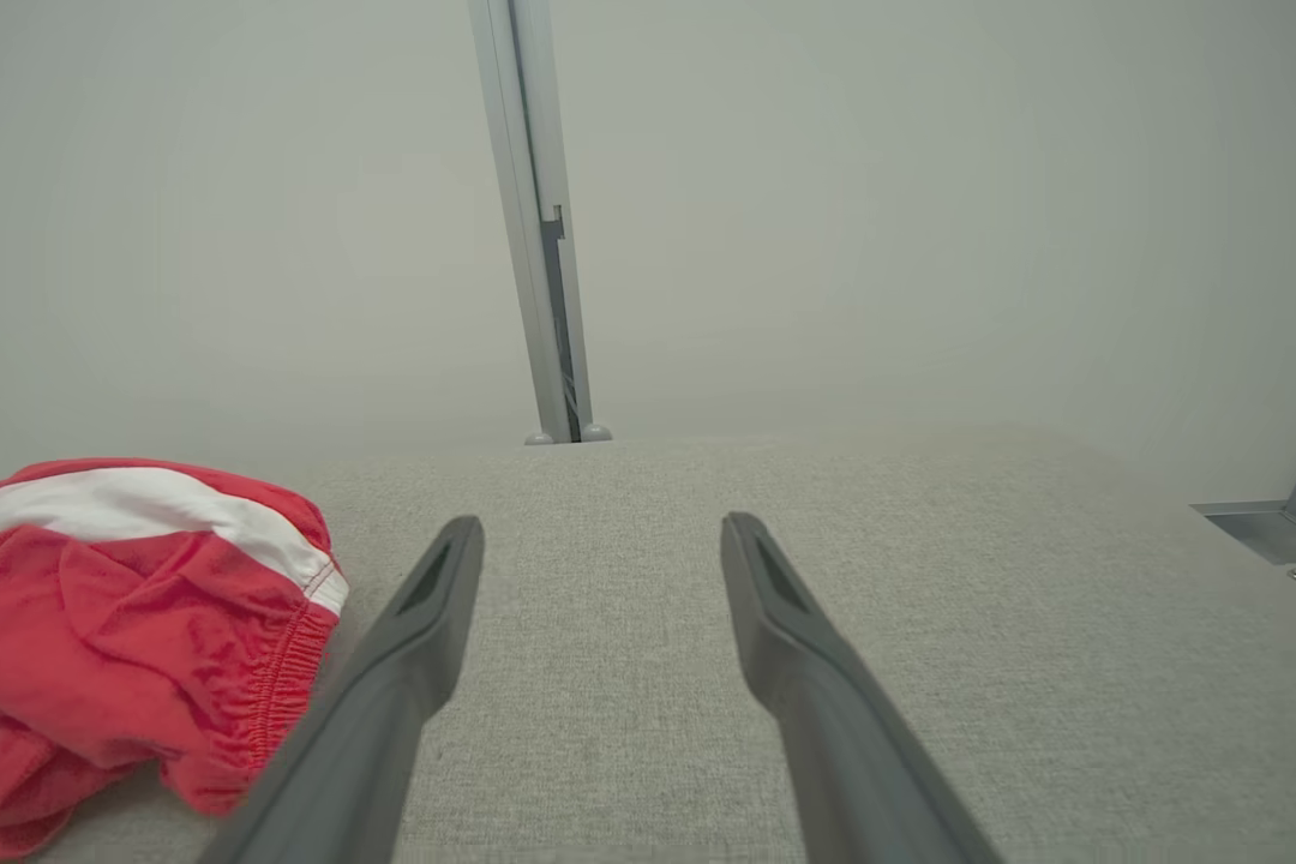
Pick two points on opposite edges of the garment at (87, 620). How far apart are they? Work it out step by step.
True span ≈ 12.2 cm
Endpoints: (87, 461), (87, 796)
Apparent span = 796 - 461 = 335 px
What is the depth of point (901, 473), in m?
0.367
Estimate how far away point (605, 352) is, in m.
0.718
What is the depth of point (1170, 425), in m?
0.701
